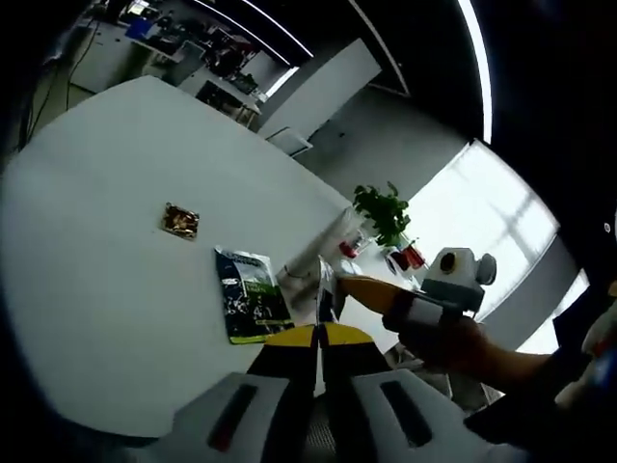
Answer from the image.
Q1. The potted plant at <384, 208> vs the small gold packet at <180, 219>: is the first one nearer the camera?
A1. no

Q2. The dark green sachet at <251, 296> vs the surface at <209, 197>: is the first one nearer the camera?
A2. yes

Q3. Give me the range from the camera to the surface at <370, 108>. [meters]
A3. roughly 3.155 m

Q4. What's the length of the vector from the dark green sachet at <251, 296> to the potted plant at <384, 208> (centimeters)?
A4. roughly 90.1 cm

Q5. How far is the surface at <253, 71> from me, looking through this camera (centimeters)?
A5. roughly 407.2 cm

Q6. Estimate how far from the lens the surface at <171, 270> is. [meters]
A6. roughly 0.212 m

